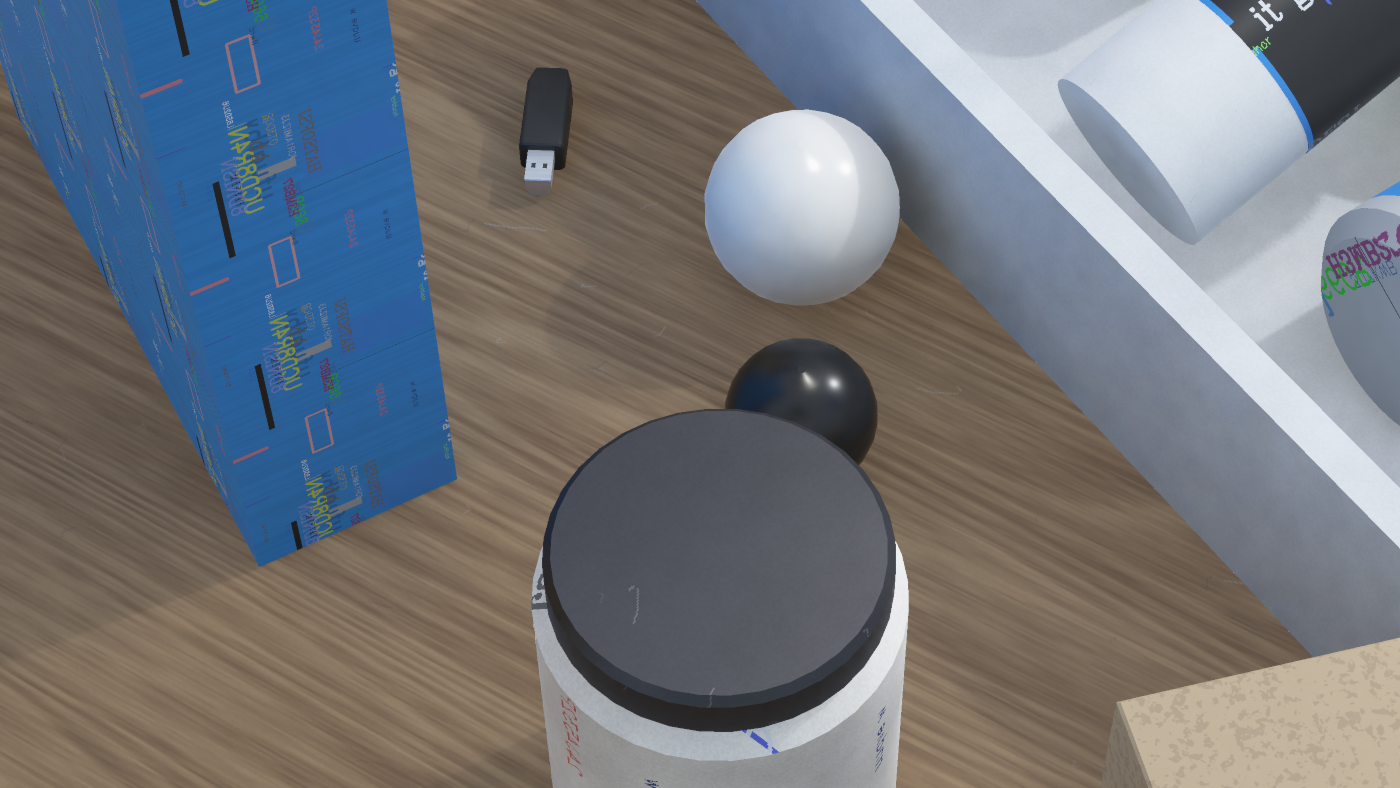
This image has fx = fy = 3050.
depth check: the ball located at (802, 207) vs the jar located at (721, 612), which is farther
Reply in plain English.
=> The ball is more distant.
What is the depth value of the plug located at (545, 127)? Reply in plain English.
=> 92.5 cm from the camera.
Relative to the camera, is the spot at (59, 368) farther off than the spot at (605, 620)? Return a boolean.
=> True
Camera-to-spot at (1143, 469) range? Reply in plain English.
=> That's 86.0 cm.
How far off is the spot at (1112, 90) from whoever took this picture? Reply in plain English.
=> Somewhere near 83.2 cm.
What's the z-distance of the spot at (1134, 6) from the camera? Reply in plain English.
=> The depth is 96.2 cm.
